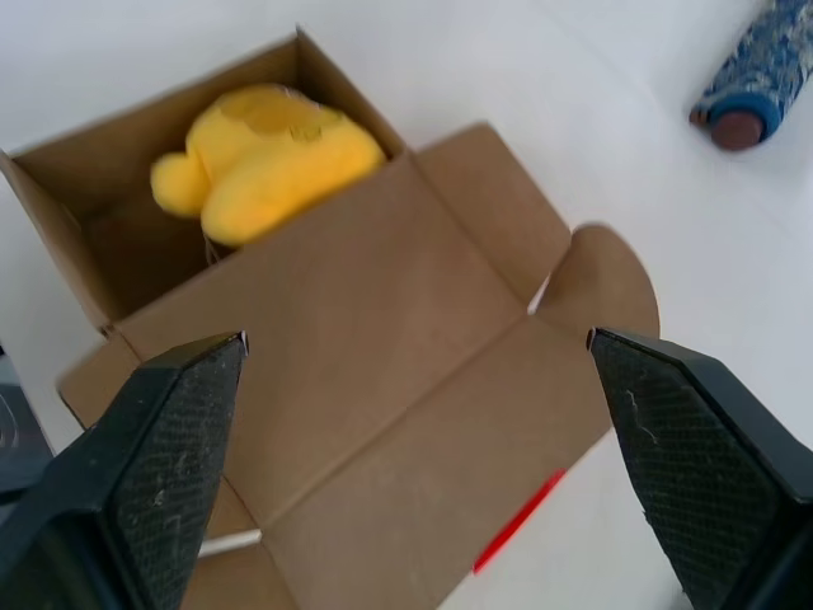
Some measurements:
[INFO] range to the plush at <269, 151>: 20.8 centimetres.
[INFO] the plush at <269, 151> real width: 8.7 centimetres.
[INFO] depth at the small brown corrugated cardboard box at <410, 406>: 19.3 centimetres.
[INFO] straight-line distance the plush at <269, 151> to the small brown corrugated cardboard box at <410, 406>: 11.7 centimetres.
